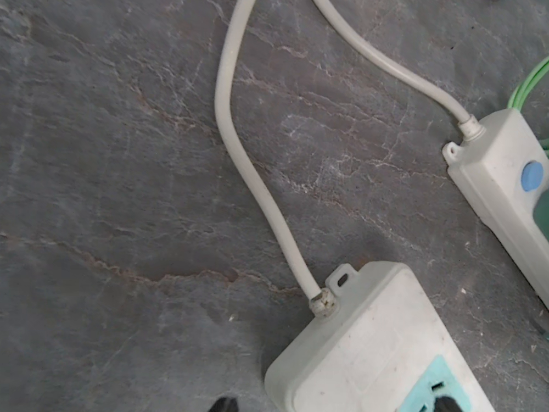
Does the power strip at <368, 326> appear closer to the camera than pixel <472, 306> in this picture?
yep
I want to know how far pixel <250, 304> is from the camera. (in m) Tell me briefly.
Estimated at 0.166 metres.
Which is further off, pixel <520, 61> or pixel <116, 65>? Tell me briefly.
Pixel <520, 61> is the more distant one.
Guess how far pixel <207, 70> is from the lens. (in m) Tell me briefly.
Roughly 0.172 metres from the viewpoint.
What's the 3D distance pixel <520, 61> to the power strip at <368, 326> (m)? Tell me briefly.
Roughly 0.237 metres in a straight line.
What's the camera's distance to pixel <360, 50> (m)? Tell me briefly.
Pixel <360, 50> sits about 0.195 metres away.
